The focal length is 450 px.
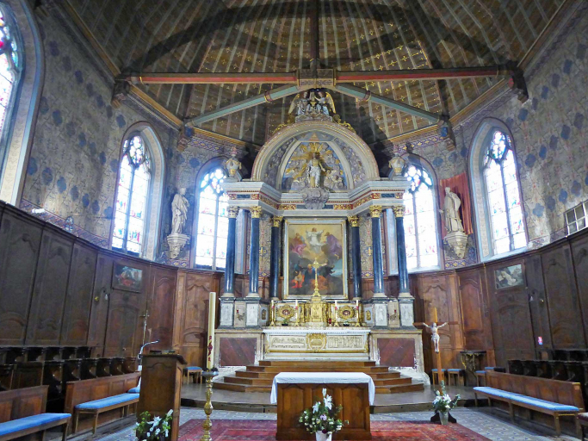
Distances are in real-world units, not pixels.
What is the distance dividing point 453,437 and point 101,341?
8788 mm

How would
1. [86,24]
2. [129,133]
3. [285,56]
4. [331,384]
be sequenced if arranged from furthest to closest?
[285,56]
[129,133]
[86,24]
[331,384]

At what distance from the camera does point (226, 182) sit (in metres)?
15.1

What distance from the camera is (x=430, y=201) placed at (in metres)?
15.8

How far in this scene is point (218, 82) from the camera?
13.0 metres

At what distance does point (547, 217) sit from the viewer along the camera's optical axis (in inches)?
450

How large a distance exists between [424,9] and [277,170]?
707 centimetres

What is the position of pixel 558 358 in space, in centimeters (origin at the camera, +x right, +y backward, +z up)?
(590, -999, -308)

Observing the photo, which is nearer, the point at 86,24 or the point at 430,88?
the point at 86,24

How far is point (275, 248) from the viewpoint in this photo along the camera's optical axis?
15.5 metres

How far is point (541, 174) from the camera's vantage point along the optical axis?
38.1 ft

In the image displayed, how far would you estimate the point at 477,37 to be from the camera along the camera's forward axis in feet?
43.9

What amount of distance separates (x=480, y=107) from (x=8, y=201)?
1305 cm

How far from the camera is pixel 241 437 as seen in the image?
266 inches

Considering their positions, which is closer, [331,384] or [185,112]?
[331,384]

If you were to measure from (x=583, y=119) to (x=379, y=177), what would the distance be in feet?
20.7

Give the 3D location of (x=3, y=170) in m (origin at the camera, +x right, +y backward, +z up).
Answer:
(-5.89, -9.07, 1.00)

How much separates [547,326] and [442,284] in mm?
3825

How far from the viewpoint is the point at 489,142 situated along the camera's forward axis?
14.2 meters

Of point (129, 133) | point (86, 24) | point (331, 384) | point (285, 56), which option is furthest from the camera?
point (285, 56)

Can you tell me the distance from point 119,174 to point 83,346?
5104 mm

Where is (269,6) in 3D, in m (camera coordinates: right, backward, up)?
(-0.85, -15.21, 7.30)

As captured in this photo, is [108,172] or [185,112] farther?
[185,112]
